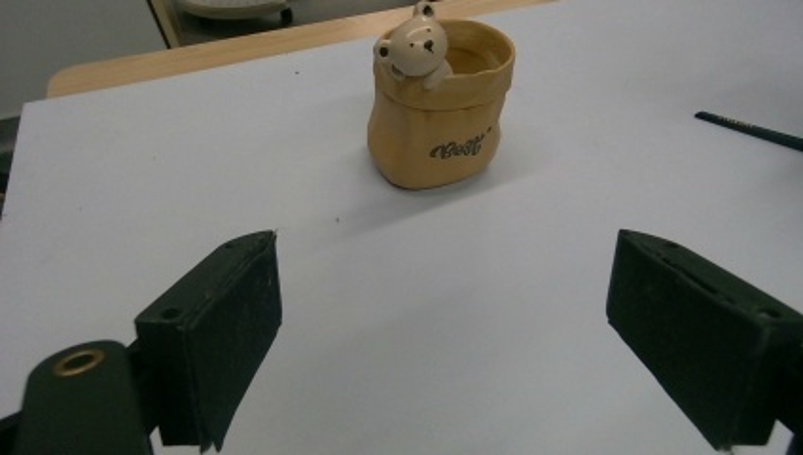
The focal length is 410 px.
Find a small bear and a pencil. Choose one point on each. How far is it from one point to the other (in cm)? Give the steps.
Small bear: pixel (411, 52), depth ≈ 18.8 cm
Pencil: pixel (756, 131), depth ≈ 30.7 cm
Difference across the image ≈ 26.3 cm
Depth difference = 30.7 - 18.8 = 11.9 cm
Total distance = √(difference across the image² + depth difference²) = √(26.3² + 11.9²) = 28.9 cm
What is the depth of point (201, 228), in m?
0.239
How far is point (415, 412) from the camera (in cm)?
17.6
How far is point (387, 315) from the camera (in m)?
0.205
